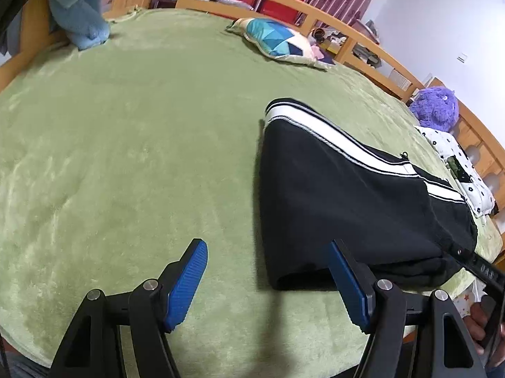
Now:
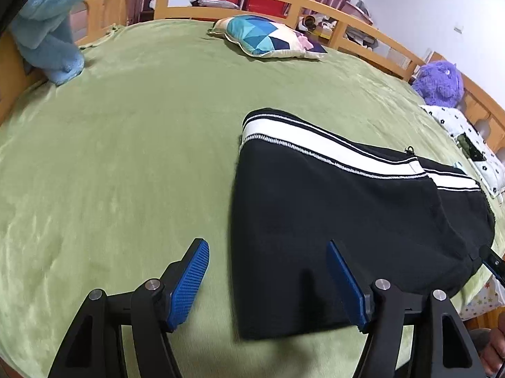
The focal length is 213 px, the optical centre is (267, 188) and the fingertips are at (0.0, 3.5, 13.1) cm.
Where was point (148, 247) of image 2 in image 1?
[179, 196]
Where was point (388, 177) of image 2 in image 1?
[386, 173]
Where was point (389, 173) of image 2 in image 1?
[387, 170]
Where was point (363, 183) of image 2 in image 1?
[365, 174]
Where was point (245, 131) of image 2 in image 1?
[269, 115]
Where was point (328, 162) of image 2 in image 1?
[337, 150]
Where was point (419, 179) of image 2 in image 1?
[412, 178]
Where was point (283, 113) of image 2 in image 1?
[303, 104]
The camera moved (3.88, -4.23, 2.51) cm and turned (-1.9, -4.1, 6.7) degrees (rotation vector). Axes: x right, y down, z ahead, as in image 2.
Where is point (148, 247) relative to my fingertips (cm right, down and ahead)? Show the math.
In image 1: (179, 196)
Lens distortion: too large to triangulate
Estimated depth ≈ 15.9 cm
Right of the camera ≈ -10.3 cm
Down from the camera ≈ 5.1 cm
From the fingertips = (right, down, depth) − fingertips = (-10.3, 5.1, 15.9) − (0.0, 3.5, 13.1) = (-10.3, 1.6, 2.8) cm
Is that point where the fingertips would close? no
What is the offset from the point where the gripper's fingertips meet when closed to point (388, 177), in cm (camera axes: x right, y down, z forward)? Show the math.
In image 1: (386, 173)
Lens distortion: too large to triangulate
Estimated depth ≈ 26.5 cm
Right of the camera ≈ 17.1 cm
Down from the camera ≈ -1.6 cm
From the fingertips = (right, down, depth) − fingertips = (17.1, -1.6, 26.5) − (0.0, 3.5, 13.1) = (17.1, -5.1, 13.4) cm
Is that point where the fingertips would close? no
